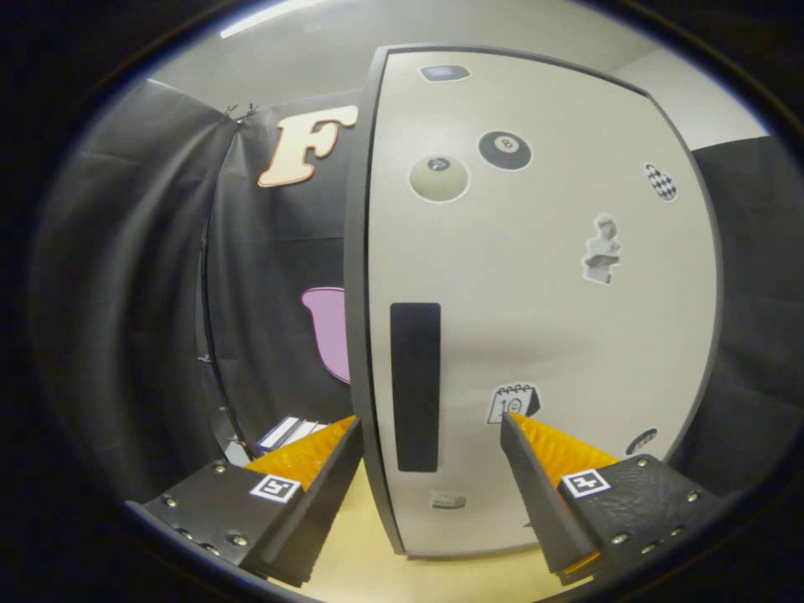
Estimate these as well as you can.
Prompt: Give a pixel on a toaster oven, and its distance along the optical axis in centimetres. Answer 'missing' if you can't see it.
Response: missing

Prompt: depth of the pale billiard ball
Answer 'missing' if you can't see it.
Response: 18.3 cm

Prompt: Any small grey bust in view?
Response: Yes

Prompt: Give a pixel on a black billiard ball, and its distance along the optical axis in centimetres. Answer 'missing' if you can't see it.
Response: <505, 149>, 17.8 cm

